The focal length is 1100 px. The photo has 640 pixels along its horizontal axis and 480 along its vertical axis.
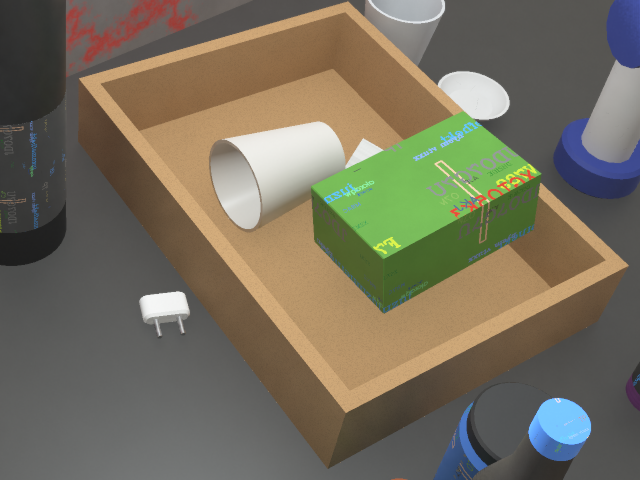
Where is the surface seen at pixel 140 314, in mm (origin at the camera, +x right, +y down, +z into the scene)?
(-146, 61, 895)

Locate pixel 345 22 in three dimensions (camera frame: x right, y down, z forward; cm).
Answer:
(2.6, -21.9, 110.7)

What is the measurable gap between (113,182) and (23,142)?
174 millimetres

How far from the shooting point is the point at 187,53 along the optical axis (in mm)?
1015

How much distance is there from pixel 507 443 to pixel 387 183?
24.7cm

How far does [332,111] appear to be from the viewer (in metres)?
1.106

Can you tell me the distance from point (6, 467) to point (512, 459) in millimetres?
367

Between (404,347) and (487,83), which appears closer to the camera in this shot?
(404,347)

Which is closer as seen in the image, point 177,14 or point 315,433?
point 315,433

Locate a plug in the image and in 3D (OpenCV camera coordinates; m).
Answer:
[165, 310], at (-0.124, 0.057, 0.885)

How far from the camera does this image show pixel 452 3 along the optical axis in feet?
4.199

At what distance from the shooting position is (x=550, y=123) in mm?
1157

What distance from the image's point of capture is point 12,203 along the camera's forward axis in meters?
0.855

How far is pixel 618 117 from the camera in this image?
3.397 ft

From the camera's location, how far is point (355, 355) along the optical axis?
900 mm

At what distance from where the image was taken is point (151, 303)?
887mm

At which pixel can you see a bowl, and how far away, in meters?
(476,94), 1.163 meters

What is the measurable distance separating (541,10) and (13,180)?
2.347ft

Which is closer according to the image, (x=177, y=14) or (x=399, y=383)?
(x=399, y=383)
